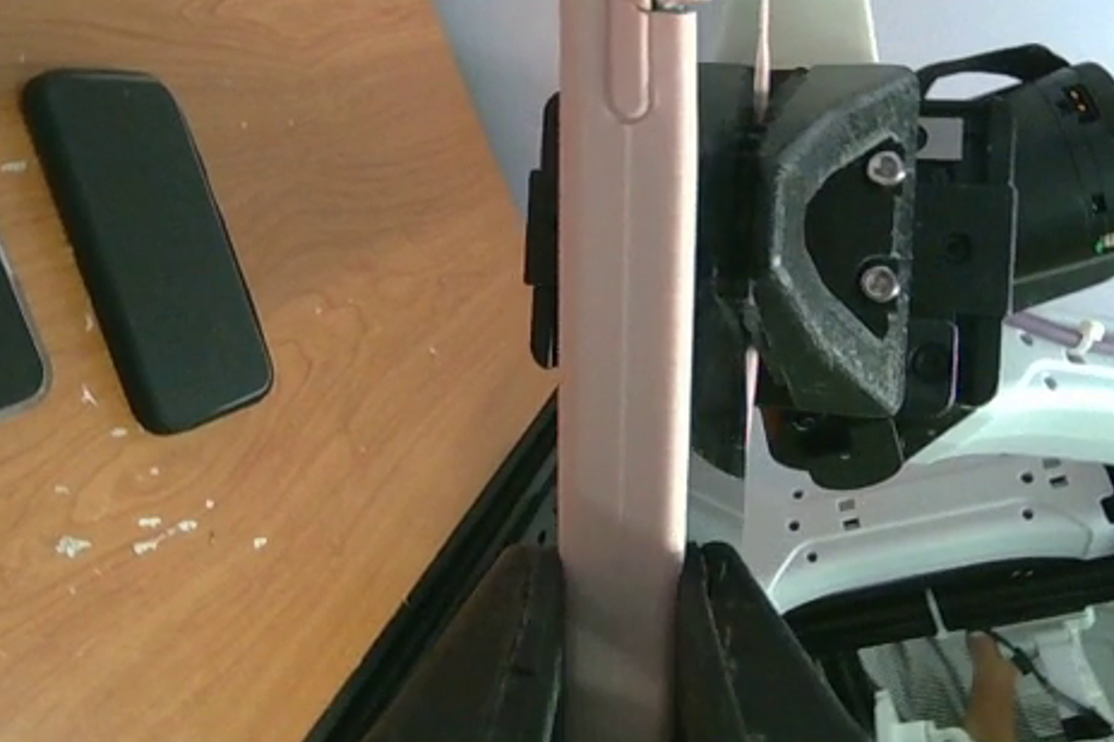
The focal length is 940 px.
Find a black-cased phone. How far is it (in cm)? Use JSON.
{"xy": [116, 147], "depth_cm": 38.2}
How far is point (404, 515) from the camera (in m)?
0.51
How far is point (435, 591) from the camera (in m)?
0.51
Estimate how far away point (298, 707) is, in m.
0.39
